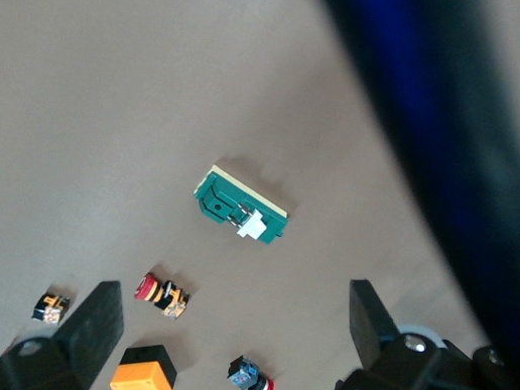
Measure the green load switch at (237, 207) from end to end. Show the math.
Actual size ≈ 12.3 cm
Edges: (200, 184), (281, 235)
Apparent size = √((281 − 200)² + (235 − 184)²) = 96 px
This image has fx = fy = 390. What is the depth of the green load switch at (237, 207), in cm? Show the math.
Distance = focal length × actual size / apparent size = 390 × 12.3 / 96 = 50.0 cm
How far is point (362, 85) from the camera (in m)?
0.447
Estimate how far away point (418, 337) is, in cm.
10.8
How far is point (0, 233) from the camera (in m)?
0.576
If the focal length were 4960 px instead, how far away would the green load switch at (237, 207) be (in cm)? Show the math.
Distance = focal length × actual size / apparent size = 4960 × 12.3 / 96 = 635.5 cm
